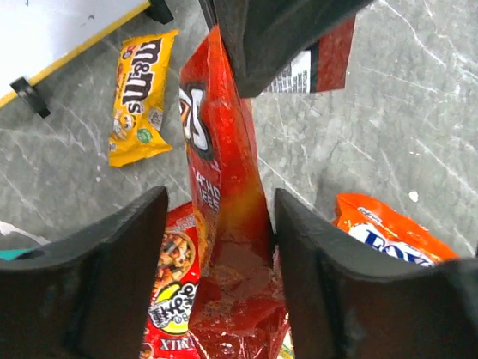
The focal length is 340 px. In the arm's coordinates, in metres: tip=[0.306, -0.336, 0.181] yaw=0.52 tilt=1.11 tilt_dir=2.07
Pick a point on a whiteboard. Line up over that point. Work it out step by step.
Whiteboard: pixel (46, 0)
Where the gripper would land: (236, 199)
Error right in the picture ~ -0.164 m
Error up in the picture ~ 0.186 m
Picture right, in the arm's axes = (cos(yaw), sin(yaw)) = (cos(0.52), sin(0.52)) = (0.868, 0.497)
Picture up, in the arm's axes = (-sin(yaw), cos(yaw)) = (-0.497, 0.868)
Move = error right * picture right + error up * picture up = -0.164 * (0.868, 0.497) + 0.186 * (-0.497, 0.868) = (-0.235, 0.080) m
Target = tip + move = (0.306, -0.336) + (-0.235, 0.080) = (0.071, -0.256) m
Length of the move = sqrt((-0.235)**2 + 0.080**2) = 0.248 m
Lined up before moving (within 0.02 m)? 0.248 >= 0.02, so no
